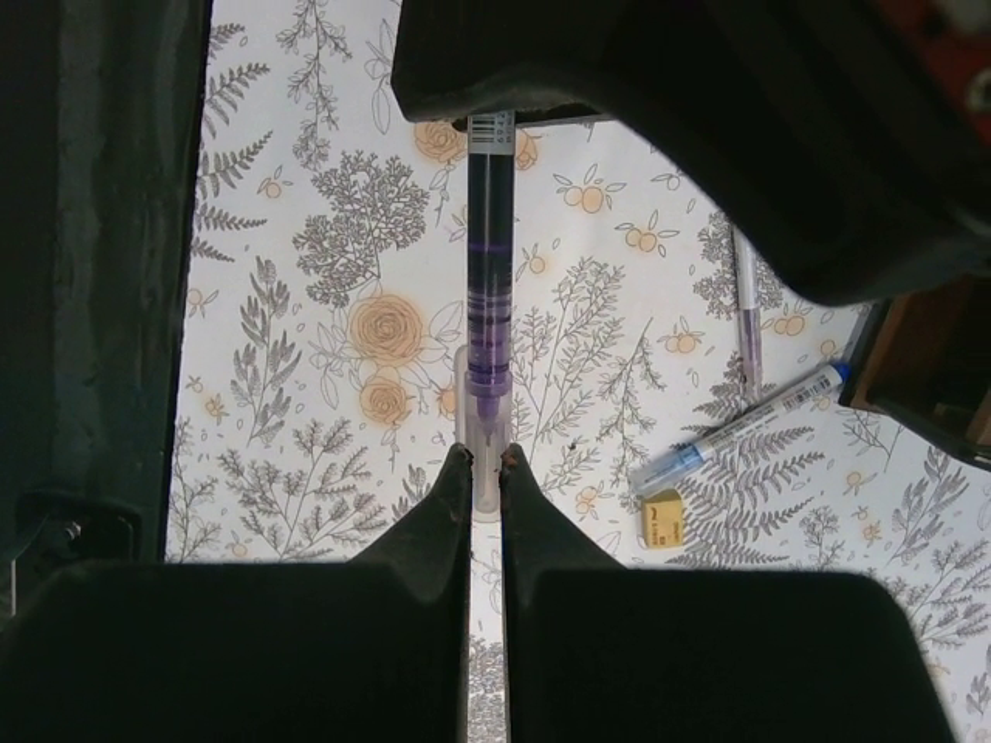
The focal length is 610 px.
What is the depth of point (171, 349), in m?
0.34
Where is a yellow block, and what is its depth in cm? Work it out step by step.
Pixel: (661, 510)
Edge pixels: (663, 491), (663, 547)
Apparent span = 547 - 491 = 56 px
Real span ≈ 3.4 cm
Distance from the camera = focal length · real span / apparent span = 610 · 3.4 / 56 = 37.0 cm
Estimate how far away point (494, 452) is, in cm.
13.9
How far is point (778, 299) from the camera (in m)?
0.33
